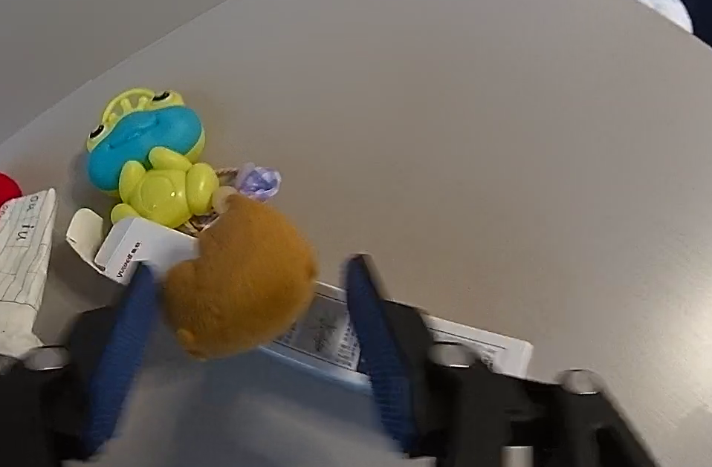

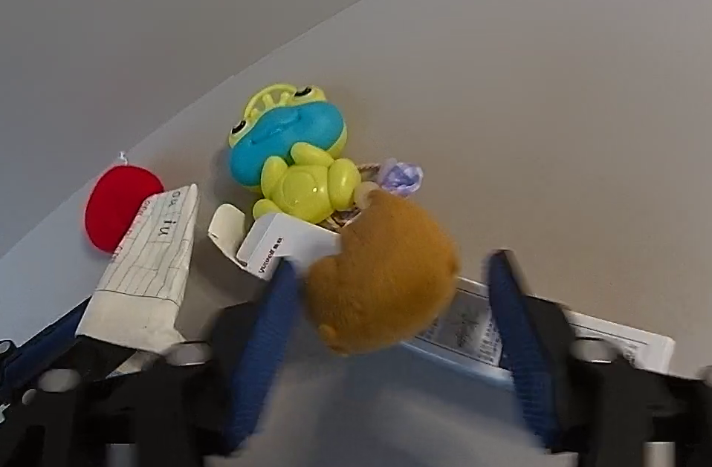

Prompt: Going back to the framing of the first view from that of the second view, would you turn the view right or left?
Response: right

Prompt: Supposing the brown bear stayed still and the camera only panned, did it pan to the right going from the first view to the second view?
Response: no

